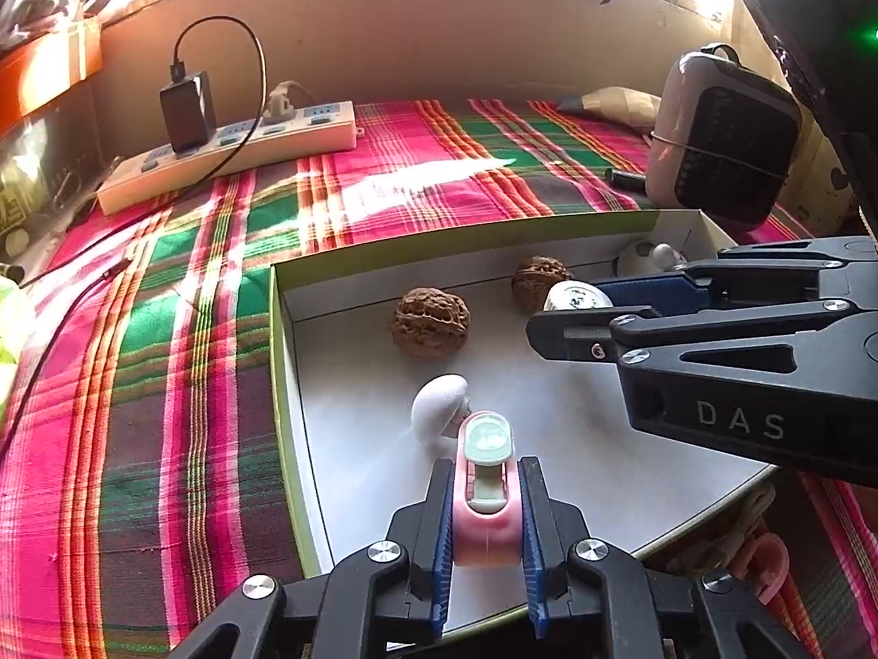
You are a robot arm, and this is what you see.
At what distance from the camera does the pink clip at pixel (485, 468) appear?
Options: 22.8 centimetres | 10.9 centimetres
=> 10.9 centimetres
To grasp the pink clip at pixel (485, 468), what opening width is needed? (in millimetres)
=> 17 millimetres
